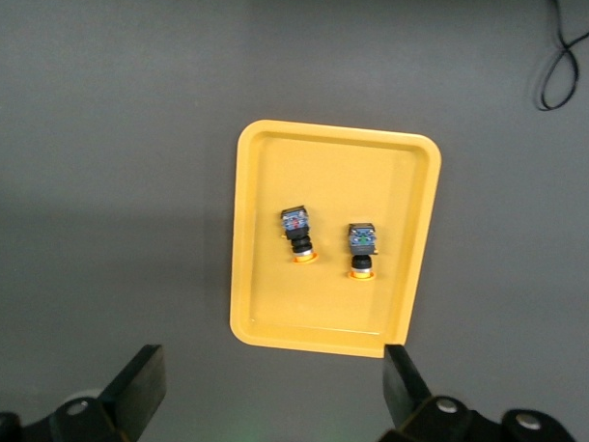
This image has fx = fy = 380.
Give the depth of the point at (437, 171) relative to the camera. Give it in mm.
~490 mm.
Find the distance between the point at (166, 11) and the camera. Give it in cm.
~47.7 cm.
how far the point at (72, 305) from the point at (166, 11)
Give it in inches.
~18.3 in.
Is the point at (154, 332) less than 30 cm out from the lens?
No.
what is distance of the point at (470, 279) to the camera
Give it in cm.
~55.7 cm.
